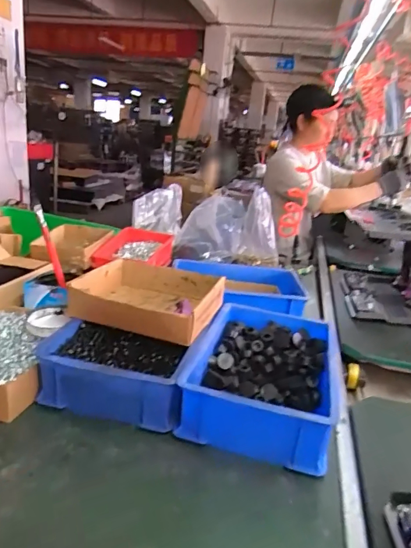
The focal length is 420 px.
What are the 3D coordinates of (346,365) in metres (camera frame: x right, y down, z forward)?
(0.276, 0.179, 0.828)

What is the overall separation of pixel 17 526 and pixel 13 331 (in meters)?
0.34

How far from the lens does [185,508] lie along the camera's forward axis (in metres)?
0.45

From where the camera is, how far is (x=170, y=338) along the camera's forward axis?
0.62 m

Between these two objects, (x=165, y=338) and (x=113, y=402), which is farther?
(x=165, y=338)

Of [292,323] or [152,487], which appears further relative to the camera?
[292,323]

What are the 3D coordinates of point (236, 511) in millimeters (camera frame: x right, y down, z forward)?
(33, 256, 455)

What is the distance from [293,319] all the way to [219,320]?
0.14m

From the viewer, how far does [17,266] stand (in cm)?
86.0

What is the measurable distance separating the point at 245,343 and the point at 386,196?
1080 mm

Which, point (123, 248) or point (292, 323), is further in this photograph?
point (123, 248)

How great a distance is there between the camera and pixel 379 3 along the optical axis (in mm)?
2243

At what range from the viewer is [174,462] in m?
0.51

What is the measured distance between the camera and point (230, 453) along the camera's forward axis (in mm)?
532

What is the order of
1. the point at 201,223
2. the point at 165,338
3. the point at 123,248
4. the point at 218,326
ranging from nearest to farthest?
the point at 165,338, the point at 218,326, the point at 123,248, the point at 201,223

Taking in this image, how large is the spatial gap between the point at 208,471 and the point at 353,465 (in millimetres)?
184

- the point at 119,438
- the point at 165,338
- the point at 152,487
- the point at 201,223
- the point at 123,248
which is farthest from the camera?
the point at 201,223

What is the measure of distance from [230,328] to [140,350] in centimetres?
16.3

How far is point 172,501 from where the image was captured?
0.46 meters

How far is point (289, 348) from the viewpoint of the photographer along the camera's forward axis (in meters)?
0.69

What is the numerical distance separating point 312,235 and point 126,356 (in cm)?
132.7

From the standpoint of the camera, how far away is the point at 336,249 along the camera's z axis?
1643 mm

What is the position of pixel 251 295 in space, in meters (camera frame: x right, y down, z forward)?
(0.095, 0.045, 0.871)
